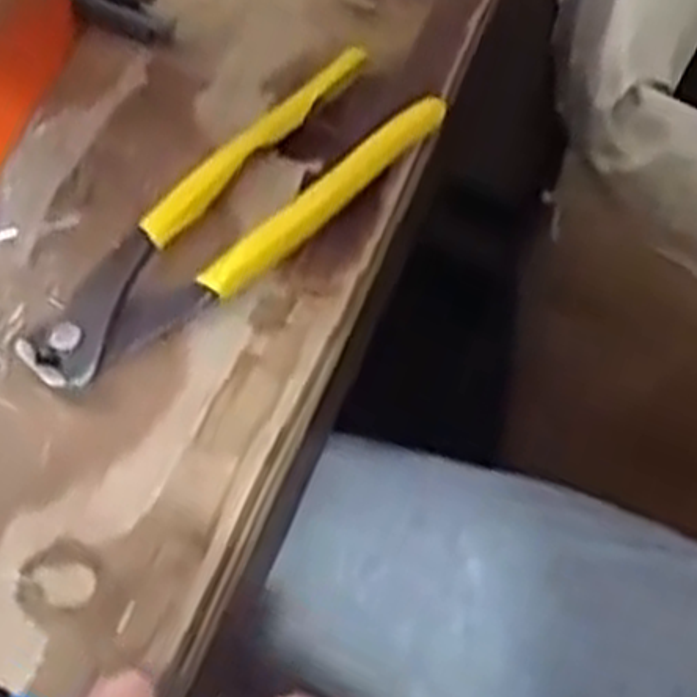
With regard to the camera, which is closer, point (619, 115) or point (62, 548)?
point (62, 548)

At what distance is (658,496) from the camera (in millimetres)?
701

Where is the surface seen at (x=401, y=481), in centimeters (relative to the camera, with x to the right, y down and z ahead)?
(1.8, 4.5, 43.5)

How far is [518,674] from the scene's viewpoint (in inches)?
15.99

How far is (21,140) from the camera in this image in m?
0.45

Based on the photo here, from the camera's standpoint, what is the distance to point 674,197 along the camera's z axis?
0.50 m

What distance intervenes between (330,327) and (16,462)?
10.6 cm

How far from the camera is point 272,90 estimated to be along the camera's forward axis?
454mm

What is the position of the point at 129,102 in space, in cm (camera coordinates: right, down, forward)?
(-8.1, -9.0, 45.7)

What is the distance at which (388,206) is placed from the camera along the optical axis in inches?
17.00

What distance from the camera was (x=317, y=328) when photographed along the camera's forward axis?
0.40m

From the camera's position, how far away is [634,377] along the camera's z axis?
0.63 metres

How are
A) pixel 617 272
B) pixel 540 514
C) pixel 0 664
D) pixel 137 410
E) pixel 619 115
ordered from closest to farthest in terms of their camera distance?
pixel 0 664, pixel 137 410, pixel 540 514, pixel 619 115, pixel 617 272

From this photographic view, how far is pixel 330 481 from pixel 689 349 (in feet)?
0.74

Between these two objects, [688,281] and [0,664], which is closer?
[0,664]

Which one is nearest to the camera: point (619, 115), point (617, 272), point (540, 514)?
point (540, 514)

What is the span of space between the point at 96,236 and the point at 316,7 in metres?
0.13

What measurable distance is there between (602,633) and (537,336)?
0.868 feet

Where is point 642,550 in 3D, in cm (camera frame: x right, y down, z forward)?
(10.1, 6.9, 44.0)

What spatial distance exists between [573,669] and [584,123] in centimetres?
22.6

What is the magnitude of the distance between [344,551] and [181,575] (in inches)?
2.63

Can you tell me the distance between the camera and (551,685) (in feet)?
1.33

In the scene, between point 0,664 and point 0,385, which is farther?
point 0,385
